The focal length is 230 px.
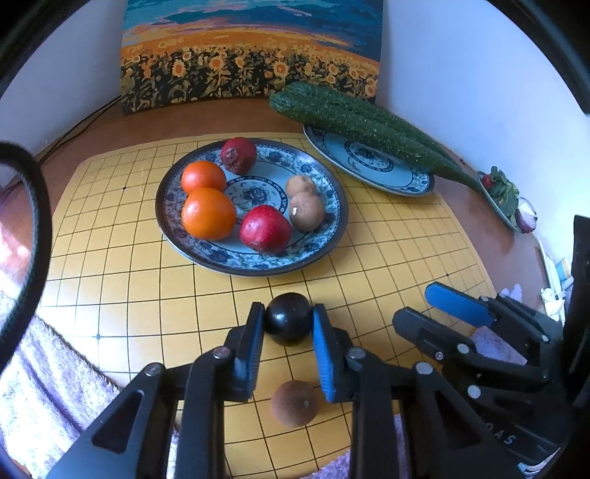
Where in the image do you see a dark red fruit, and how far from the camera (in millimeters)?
[239, 155], 165 millimeters

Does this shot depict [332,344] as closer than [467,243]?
Yes

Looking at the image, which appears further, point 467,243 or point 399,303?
point 467,243

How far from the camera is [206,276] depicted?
13.7cm

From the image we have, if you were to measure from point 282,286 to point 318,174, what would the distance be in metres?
0.11

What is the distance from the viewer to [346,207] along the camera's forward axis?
17.0cm

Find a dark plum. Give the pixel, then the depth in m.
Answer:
(288,318), 0.105 m

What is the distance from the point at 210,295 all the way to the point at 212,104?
31.5 centimetres

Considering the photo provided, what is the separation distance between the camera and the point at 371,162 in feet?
0.79

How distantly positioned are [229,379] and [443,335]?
10.4 centimetres

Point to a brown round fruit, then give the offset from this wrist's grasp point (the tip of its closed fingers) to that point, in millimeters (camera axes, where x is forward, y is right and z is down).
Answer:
[294,402], offset (-44, 4, 34)

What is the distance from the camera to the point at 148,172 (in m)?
0.18

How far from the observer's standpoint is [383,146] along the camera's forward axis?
216 millimetres

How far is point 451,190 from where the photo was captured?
27.4 cm

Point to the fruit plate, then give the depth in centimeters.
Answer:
(333, 236), 15.3 centimeters

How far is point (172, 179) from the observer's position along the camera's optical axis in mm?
161

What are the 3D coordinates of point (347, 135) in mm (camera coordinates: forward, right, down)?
(220, 69, -129)

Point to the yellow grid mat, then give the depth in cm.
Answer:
(121,265), 12.8 cm

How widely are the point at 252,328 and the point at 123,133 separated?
1.033 ft

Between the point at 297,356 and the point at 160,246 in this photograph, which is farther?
the point at 160,246

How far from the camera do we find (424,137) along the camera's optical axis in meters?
0.23

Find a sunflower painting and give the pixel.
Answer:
(250, 51)

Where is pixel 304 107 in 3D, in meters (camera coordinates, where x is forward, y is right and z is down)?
(0.204, 0.021, -0.153)
